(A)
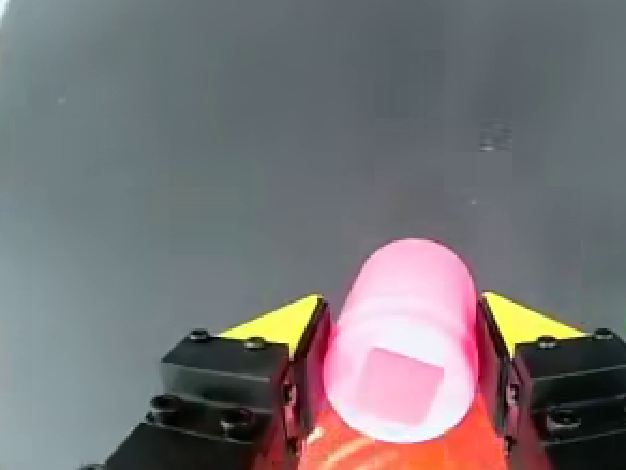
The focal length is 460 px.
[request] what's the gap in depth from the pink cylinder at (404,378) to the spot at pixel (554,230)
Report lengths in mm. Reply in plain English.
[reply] The gap is 102 mm.
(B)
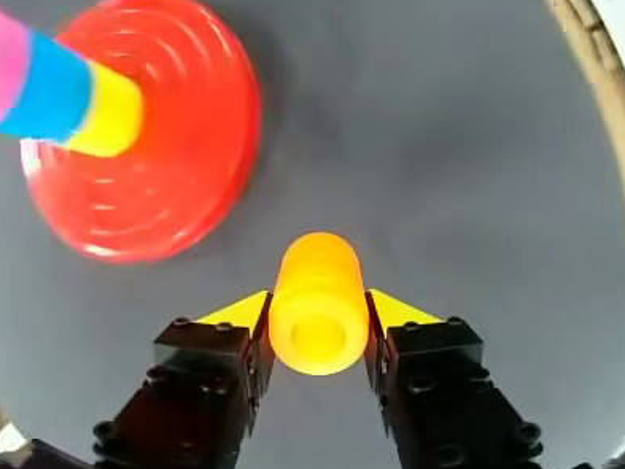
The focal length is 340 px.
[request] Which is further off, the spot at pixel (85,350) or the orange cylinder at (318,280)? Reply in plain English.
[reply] The spot at pixel (85,350) is the farther one.
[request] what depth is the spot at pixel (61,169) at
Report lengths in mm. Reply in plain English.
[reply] Its depth is about 165 mm.
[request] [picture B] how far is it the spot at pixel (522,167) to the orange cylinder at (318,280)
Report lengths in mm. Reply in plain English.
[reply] Best guess: 170 mm.
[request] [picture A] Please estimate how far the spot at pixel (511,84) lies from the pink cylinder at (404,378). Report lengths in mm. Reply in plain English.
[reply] Approximately 152 mm.
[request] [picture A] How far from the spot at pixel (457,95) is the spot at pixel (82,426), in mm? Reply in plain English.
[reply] Estimated: 322 mm.
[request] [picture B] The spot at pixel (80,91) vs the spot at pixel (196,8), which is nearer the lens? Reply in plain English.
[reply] The spot at pixel (80,91) is closer.
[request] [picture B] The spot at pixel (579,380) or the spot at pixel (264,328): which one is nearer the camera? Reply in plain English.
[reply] The spot at pixel (264,328), it seems.
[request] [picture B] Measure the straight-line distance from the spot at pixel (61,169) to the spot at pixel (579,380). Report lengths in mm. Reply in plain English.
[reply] About 446 mm, straight-line.
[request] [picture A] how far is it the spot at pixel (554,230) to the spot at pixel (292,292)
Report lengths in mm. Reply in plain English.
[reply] ~128 mm
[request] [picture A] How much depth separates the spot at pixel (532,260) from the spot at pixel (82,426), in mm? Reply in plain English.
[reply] Roughly 80 mm farther from the camera.
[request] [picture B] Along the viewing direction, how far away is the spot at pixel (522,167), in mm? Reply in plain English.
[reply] The depth is 188 mm.
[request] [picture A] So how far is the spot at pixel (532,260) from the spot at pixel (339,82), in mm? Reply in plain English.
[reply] Around 123 mm, point to point.
